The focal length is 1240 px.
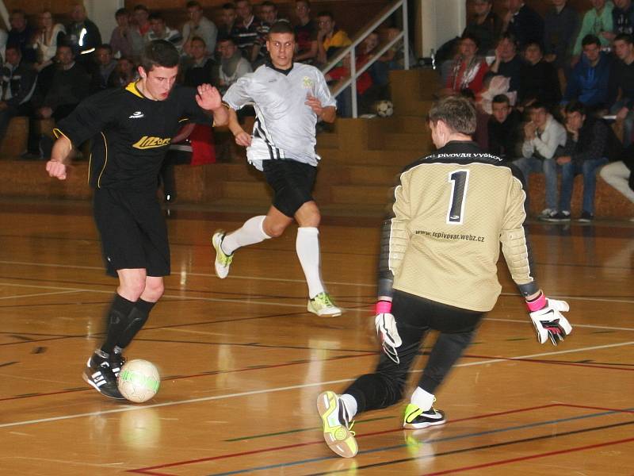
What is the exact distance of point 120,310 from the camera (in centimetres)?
671

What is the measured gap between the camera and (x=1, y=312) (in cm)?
953

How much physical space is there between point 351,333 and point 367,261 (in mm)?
4071

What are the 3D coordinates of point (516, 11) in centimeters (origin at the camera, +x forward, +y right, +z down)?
(1844, 297, -337)

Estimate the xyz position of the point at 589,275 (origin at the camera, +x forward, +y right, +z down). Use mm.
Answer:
(11352, 2496, 345)

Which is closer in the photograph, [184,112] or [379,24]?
[184,112]

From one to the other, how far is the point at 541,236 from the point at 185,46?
899 centimetres

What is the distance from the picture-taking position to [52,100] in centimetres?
2200

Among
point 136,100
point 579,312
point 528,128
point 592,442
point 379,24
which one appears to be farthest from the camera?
point 379,24

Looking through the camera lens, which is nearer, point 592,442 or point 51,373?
point 592,442

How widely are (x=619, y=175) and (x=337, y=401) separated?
11.7m

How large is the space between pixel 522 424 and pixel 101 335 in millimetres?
3711

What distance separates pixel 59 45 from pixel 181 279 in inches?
477

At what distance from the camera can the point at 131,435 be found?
18.6 ft

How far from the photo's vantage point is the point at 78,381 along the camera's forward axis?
22.9ft

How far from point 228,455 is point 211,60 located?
15.6 meters

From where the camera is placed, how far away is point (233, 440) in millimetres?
5535

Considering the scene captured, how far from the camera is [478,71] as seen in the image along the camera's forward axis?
1788 cm

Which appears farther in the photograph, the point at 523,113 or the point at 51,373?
the point at 523,113

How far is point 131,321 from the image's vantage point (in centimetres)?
678

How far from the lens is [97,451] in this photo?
5.35 metres

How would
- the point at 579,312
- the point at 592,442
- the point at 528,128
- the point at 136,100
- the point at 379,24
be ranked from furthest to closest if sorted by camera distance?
the point at 379,24
the point at 528,128
the point at 579,312
the point at 136,100
the point at 592,442

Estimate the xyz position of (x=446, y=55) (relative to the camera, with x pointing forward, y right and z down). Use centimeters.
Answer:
(1973, 207, -291)
